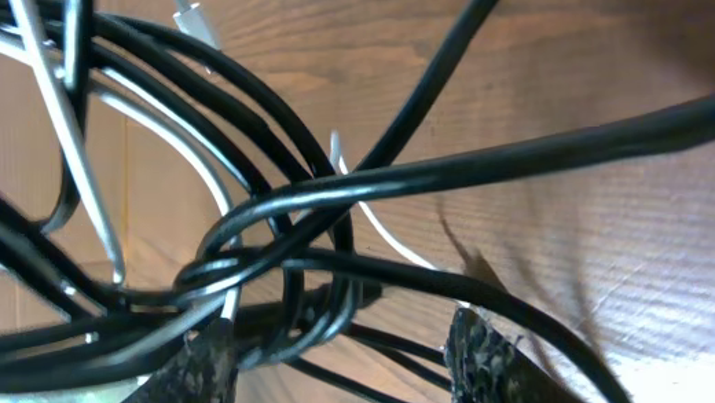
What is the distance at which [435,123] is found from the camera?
0.232 m

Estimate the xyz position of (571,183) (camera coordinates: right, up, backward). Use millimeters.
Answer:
(83, 7, -178)

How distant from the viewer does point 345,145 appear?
291mm

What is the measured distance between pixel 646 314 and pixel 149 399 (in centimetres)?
16.3

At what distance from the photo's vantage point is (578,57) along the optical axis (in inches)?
6.90

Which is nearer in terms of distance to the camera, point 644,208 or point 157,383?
point 157,383

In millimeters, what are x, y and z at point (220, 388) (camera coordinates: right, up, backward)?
(-27, -36, -85)

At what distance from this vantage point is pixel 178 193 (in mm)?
576

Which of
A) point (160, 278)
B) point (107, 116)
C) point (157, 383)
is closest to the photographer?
point (157, 383)

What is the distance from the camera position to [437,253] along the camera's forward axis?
0.764 feet

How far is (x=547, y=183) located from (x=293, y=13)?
239mm

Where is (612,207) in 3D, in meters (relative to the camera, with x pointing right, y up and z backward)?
(0.093, -0.002, -0.167)

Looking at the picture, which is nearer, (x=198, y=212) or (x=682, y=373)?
(x=682, y=373)

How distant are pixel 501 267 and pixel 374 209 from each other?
90 mm

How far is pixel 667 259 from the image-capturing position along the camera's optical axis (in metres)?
0.155

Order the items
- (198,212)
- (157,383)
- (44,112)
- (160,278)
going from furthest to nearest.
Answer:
1. (44,112)
2. (160,278)
3. (198,212)
4. (157,383)

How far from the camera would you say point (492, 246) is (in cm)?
20.7

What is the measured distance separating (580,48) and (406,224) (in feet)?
0.392

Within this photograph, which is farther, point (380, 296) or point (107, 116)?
point (107, 116)

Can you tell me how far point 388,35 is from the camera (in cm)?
25.7

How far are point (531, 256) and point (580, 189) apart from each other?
3.5 centimetres

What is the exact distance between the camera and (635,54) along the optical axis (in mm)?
160

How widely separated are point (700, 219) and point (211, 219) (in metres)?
0.430
